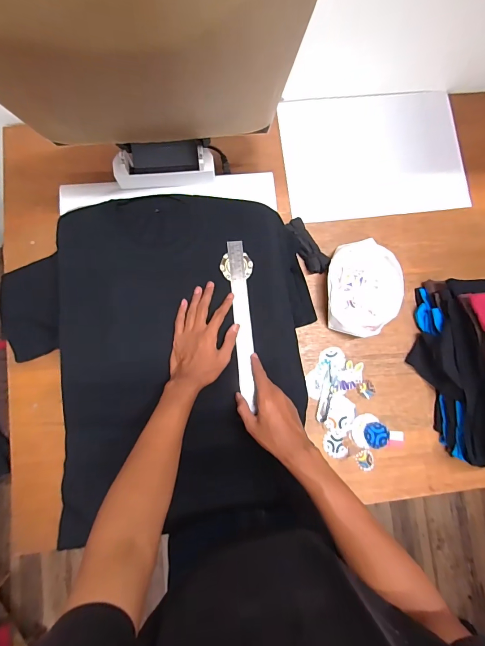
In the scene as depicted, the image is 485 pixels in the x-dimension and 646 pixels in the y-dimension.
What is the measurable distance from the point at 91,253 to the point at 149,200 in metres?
0.147

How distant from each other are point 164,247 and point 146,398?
31.1 cm

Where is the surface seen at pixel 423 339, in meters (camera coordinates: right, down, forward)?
(0.381, 0.035, 0.701)

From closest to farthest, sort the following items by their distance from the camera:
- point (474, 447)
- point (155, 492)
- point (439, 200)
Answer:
point (155, 492) → point (474, 447) → point (439, 200)

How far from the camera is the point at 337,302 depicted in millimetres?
712

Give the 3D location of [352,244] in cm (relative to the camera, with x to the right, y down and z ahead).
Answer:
(23.6, -16.9, 71.4)

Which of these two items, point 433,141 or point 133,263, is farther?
point 433,141

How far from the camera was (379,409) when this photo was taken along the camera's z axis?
712 millimetres

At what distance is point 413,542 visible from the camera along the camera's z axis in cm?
146.5

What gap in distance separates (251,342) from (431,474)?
1.617 feet

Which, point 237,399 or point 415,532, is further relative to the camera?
point 415,532

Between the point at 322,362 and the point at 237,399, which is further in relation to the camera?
the point at 322,362

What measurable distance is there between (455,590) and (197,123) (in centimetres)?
198.4

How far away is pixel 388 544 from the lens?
0.420 m

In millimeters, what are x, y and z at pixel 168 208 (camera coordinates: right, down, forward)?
(-142, -220, 643)

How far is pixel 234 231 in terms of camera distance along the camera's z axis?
65.6cm

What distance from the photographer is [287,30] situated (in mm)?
375

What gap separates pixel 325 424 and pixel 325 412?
25 millimetres

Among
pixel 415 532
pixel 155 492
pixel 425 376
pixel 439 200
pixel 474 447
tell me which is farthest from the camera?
pixel 415 532

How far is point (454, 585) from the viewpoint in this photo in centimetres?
142.8

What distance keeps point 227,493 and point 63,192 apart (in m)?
0.679

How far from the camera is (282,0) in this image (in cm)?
32.6

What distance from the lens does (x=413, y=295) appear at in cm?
73.6
